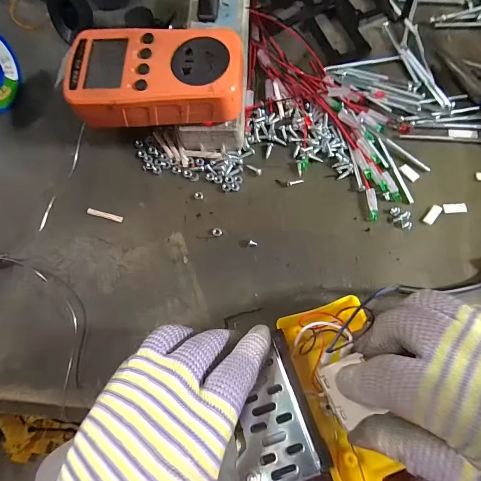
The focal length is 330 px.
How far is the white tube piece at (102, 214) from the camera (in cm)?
27.0
